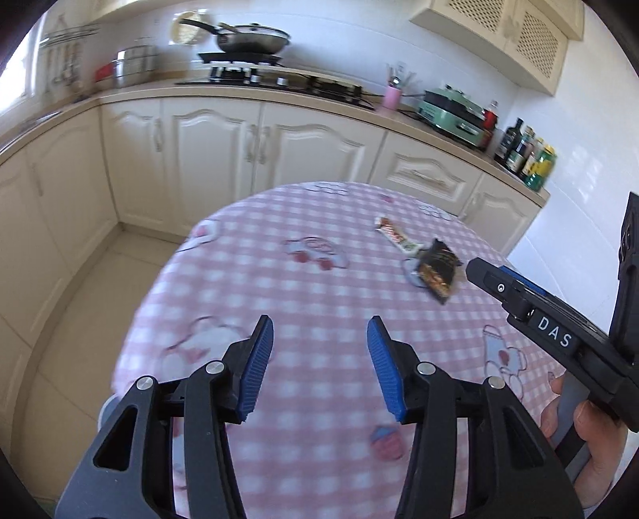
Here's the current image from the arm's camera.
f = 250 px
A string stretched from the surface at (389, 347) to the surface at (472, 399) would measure 0.040 meters.
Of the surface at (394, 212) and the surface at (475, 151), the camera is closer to the surface at (394, 212).
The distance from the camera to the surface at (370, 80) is 1.012 meters.
